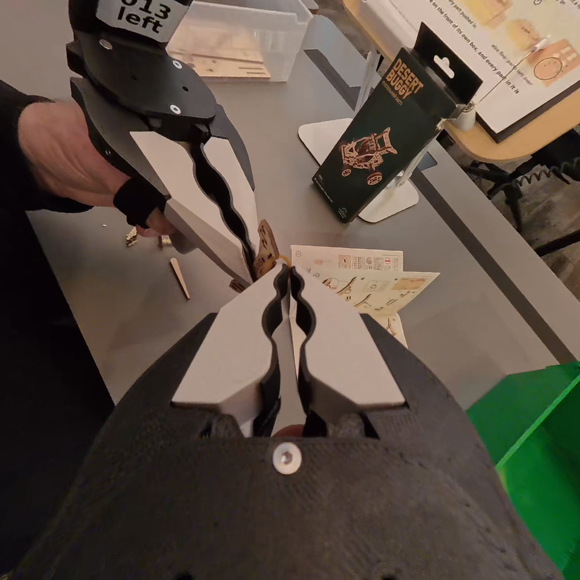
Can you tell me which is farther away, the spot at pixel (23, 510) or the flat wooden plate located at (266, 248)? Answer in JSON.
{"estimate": "spot at pixel (23, 510)"}

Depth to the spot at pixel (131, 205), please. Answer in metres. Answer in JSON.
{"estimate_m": 0.146}

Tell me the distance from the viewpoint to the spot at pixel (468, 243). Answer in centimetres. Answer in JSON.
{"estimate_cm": 46.3}

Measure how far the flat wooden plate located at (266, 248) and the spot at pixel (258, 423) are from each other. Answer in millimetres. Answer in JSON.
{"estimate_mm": 191}

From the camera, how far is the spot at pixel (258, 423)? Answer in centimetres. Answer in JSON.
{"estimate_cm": 24.4}

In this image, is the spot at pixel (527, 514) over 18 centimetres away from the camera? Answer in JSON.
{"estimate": true}

